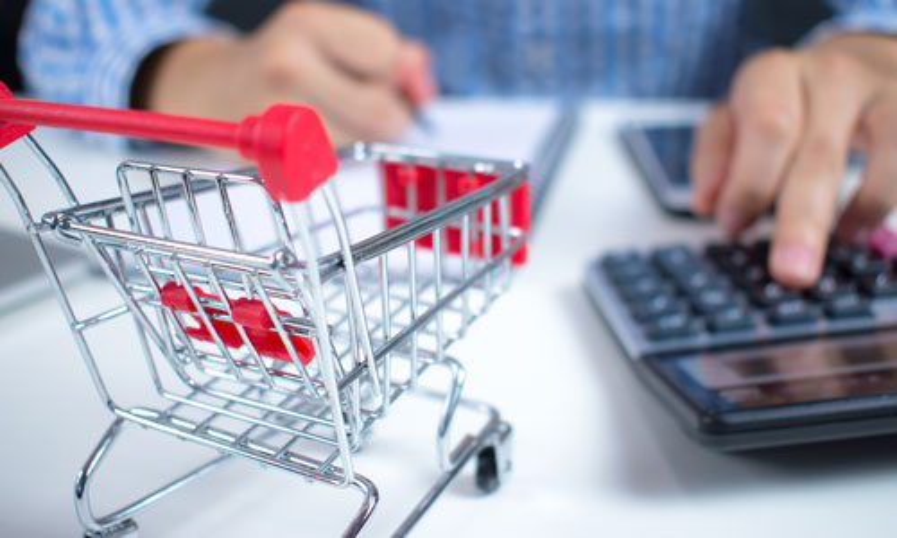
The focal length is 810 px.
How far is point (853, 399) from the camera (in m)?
0.209
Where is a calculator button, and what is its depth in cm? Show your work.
Pixel: (772, 295)
Edge pixels: (750, 295), (799, 293)
Apparent span = √((799 - 750)² + (295 - 293)²) = 49 px
Physical span ≈ 1.6 cm
Depth = focal length × physical span / apparent span = 810 × 1.6 / 49 = 26.4 cm
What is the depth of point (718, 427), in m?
0.203
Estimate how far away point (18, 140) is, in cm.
17.7
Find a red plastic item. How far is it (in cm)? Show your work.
Pixel: (243, 318)
Edge pixels: (160, 293), (313, 354)
Apparent span = √((313 - 160)² + (354 - 293)²) = 165 px
Physical span ≈ 3.7 cm
Depth = focal length × physical span / apparent span = 810 × 3.7 / 165 = 18.2 cm
